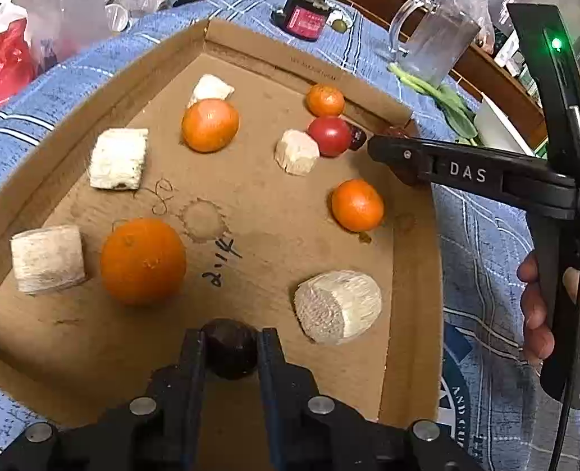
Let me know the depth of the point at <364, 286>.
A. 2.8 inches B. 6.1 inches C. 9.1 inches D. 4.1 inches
B
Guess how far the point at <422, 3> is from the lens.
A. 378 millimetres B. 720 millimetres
A
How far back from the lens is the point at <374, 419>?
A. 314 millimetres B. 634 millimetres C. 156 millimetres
C
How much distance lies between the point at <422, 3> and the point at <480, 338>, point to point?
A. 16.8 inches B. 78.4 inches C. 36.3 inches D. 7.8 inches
A
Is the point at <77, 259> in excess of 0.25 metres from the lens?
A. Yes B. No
B
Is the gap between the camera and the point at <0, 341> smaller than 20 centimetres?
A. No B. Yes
B
